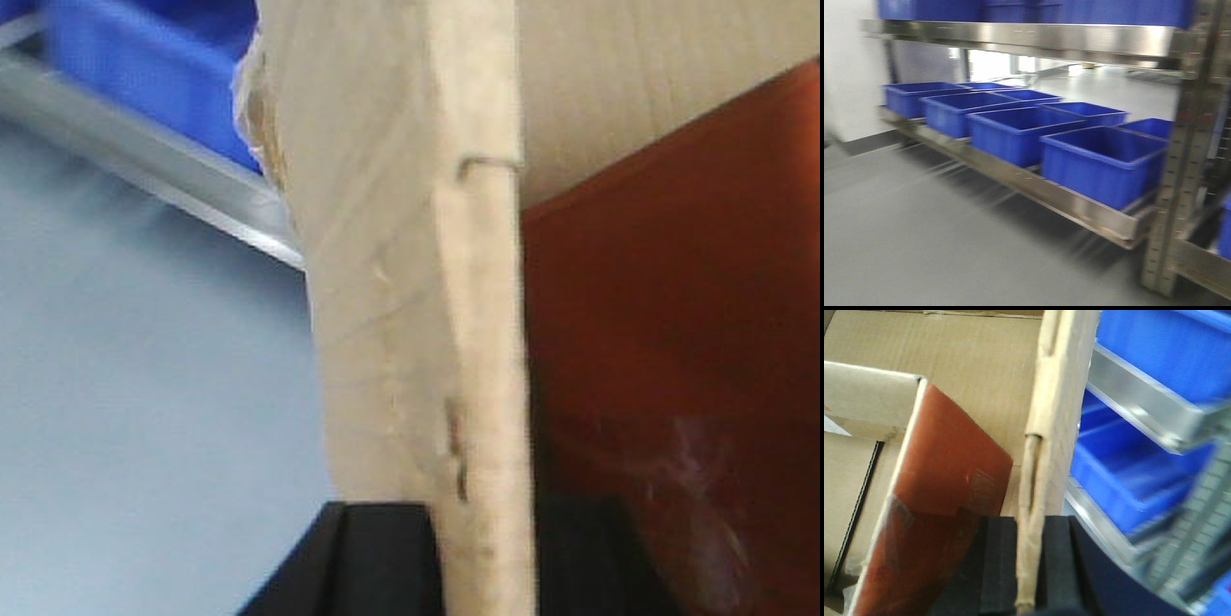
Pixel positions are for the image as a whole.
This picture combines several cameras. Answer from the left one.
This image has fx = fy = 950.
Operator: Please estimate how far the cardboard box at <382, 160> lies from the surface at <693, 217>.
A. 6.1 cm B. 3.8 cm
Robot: A.
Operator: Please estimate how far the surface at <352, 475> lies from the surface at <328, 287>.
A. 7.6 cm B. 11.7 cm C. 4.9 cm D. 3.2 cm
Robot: D.
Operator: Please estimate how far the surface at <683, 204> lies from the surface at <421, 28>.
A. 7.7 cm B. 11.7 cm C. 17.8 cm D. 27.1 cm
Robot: A.
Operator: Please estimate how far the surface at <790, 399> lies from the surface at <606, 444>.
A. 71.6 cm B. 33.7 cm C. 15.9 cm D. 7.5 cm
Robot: D.
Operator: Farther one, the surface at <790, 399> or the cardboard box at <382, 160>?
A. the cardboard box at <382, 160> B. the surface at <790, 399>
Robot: B.
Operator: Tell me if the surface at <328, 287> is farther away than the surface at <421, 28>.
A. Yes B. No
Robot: A.
